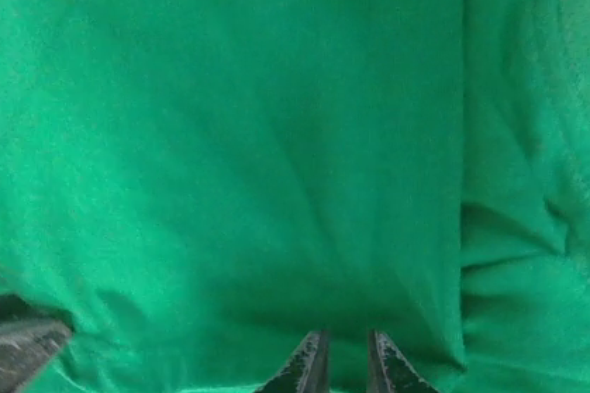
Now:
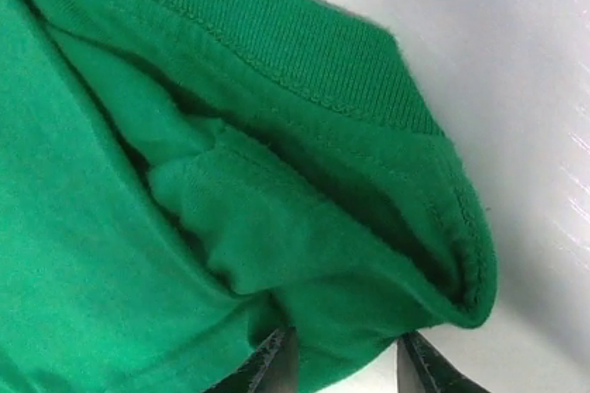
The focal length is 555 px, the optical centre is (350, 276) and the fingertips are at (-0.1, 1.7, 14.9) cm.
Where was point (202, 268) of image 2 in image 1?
[461, 322]
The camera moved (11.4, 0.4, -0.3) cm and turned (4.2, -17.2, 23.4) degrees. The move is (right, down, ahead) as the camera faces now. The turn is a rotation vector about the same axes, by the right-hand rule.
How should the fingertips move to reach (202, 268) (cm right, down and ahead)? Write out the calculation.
In image 1: (461, 322)
Lens distortion: small
Corrected for the turn = (461, 322) rotated by (-4.2, 17.2, -23.4) degrees = (668, 280)
Disparity in x = 668 − 202 = 466 px
Pixels from centre = 668 − 350 = 318 px
Depth = (focal length × move right − pixels from centre × move ahead) / disparity = (555 × 11.4 − 318 × (-0.3)) / 466 = (6327 − (-95.4)) / 466 = 6422.4 / 466 = 13.8 cm
Right of the camera = (x − centre x) × depth / focal length = (202 − 350) × 13.8 / 555 = -3.7 cm
Down from the camera = (y − centre y) × depth / focal length = (268 − 276) × 13.8 / 555 = -0.2 cm
From the fingertips = (right, down, depth) − fingertips = (-3.7, -0.2, 13.8) − (-0.1, 1.7, 14.9) = (-3.6, -1.9, -1.1) cm
Between the fingers? no
